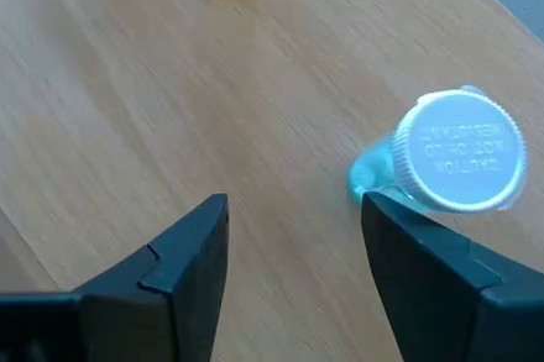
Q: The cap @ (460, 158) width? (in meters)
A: about 0.027 m
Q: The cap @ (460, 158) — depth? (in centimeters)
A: about 8.4 cm
